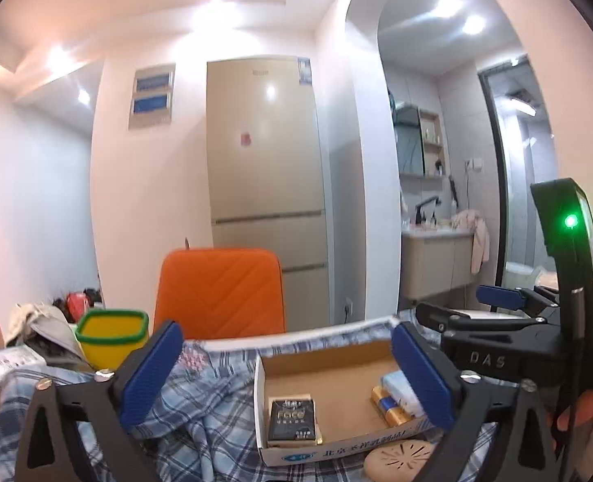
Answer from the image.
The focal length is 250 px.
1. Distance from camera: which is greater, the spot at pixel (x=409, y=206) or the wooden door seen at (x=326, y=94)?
Not in the image
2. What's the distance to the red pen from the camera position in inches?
No red pen visible
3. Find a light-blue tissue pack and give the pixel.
(x=399, y=392)
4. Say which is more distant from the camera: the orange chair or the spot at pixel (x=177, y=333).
The orange chair
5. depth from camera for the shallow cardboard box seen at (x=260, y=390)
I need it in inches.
11.4 inches
